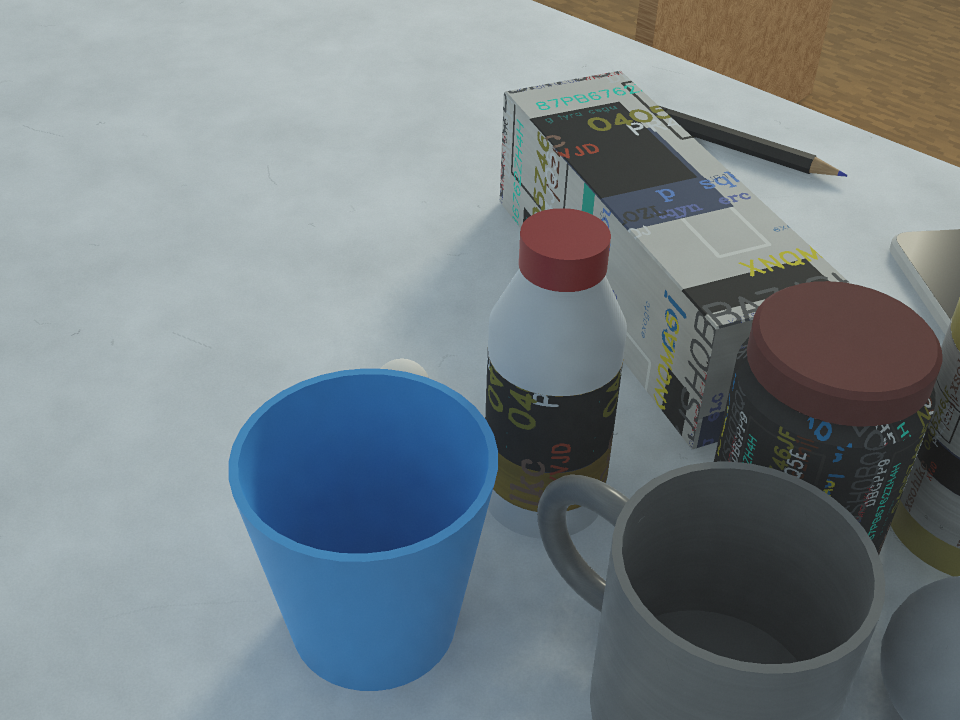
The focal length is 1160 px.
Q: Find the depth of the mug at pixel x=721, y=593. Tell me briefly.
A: The depth is 410 millimeters.
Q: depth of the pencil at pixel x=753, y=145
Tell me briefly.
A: 661 millimeters from the camera.
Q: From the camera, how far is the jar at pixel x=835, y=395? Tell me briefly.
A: That's 366 millimeters.
